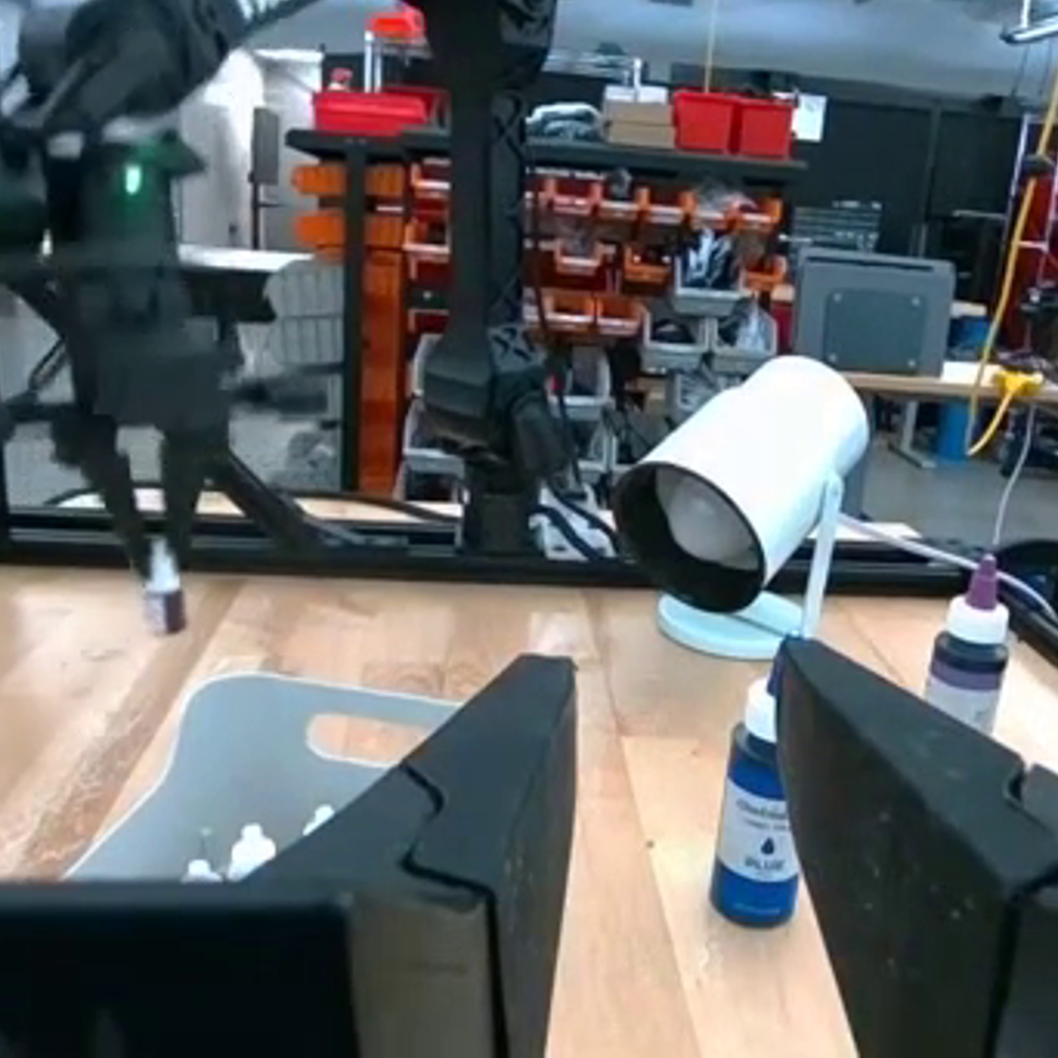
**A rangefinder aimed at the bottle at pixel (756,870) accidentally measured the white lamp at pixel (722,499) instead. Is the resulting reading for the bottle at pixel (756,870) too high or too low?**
too high

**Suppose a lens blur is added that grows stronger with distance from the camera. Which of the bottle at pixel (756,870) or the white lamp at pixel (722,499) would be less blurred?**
the bottle

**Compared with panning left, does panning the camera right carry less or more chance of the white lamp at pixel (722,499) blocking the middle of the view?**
more

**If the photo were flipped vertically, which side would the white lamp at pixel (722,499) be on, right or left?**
right

